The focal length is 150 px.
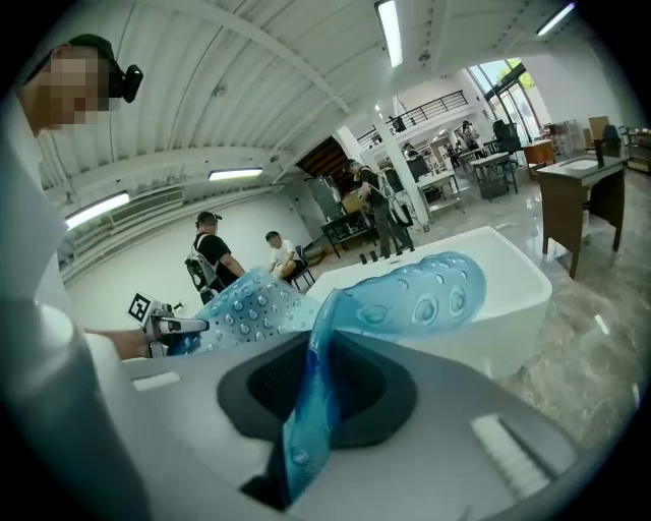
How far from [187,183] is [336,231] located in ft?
10.978

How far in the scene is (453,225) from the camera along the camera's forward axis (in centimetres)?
209.1

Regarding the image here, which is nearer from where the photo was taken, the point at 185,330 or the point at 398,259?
the point at 185,330

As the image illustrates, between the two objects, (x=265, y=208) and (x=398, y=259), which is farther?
(x=265, y=208)

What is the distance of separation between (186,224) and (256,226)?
1.813 meters

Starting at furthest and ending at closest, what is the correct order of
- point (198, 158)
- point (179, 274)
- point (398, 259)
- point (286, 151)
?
point (286, 151)
point (179, 274)
point (198, 158)
point (398, 259)

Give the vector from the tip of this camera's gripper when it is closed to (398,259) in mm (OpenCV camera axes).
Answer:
(599, -10, 977)

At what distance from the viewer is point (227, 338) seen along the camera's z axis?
31.5 cm

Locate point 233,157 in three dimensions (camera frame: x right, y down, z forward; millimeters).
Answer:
(-1485, -1663, 2149)

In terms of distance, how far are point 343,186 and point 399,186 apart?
7.626 ft

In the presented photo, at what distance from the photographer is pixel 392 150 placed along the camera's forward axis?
251.9 cm

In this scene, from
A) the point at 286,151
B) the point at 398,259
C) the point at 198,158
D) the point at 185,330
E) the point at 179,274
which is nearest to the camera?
the point at 185,330

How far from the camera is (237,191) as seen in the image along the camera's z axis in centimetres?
352.0

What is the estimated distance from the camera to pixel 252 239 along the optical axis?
3859 millimetres

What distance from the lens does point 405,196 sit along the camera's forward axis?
244.5 cm

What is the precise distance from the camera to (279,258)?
2.643 metres

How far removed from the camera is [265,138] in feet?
7.898

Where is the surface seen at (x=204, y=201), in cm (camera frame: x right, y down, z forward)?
(-236.6, -107.4, 261.1)

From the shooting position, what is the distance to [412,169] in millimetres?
2701

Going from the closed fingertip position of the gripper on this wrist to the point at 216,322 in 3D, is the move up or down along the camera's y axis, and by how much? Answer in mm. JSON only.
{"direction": "down", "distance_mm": 114}

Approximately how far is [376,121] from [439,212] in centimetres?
233.4

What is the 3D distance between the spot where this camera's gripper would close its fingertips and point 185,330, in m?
0.332

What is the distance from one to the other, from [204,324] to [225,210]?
3999 millimetres

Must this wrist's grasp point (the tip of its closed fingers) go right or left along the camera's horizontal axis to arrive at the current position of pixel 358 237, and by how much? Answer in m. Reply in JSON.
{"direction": "right", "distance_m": 0.956}

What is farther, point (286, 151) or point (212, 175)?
point (286, 151)

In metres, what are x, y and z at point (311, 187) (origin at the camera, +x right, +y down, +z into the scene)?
(-0.229, -1.799, 3.928)

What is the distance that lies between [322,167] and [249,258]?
3.339 meters
